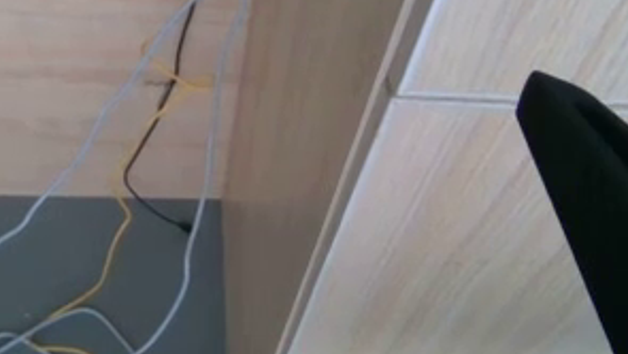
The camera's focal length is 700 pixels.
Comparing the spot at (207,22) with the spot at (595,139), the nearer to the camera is the spot at (595,139).
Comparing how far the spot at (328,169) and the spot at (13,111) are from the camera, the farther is the spot at (13,111).
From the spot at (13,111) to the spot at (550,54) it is 944 mm.
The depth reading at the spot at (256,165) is 901 mm.
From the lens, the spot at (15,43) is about 993 mm away.
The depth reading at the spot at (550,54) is 395 mm.
